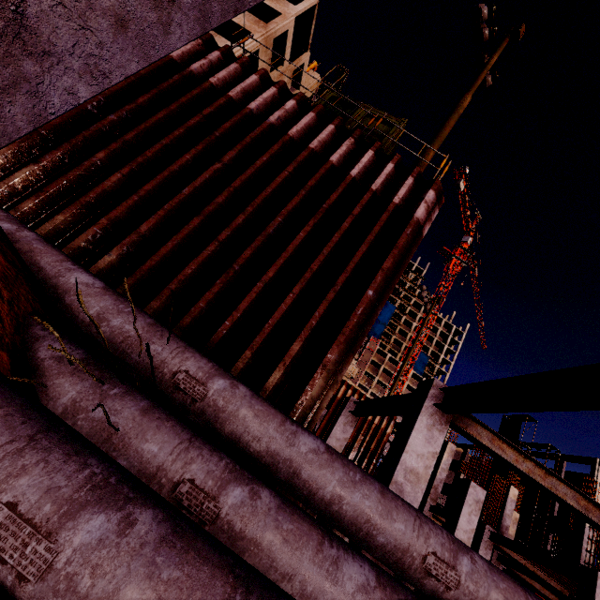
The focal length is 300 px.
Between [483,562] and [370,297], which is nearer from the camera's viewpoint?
[483,562]

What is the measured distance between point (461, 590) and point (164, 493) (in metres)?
3.17

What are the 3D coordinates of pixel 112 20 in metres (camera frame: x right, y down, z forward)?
(-0.91, -1.35, 1.45)

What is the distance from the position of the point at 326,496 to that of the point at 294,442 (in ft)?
2.07

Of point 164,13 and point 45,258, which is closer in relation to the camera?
point 164,13

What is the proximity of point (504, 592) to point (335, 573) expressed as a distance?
218 cm

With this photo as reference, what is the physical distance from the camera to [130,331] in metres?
3.40

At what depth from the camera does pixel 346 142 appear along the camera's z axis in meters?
6.22

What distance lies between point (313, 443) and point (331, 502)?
1.94 feet

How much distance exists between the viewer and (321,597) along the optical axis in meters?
2.38

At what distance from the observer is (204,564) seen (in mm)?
1653

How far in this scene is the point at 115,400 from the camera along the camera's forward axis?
2650 mm

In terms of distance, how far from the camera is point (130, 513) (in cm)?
166

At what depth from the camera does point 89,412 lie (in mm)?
2543

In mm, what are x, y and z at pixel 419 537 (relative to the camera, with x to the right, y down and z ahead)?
(1273, 2531, 3195)

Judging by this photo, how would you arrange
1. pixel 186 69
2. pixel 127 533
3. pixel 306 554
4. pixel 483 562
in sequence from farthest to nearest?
pixel 186 69 → pixel 483 562 → pixel 306 554 → pixel 127 533

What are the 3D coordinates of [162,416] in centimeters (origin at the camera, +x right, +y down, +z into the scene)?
(-126, 107, 276)

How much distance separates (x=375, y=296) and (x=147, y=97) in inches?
222

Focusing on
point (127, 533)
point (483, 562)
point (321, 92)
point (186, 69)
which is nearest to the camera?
point (127, 533)

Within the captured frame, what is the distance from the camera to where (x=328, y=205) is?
18.1 ft

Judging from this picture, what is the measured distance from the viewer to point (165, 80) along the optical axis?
241 inches

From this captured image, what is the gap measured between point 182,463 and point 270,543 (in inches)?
38.2

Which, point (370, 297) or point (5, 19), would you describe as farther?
point (370, 297)
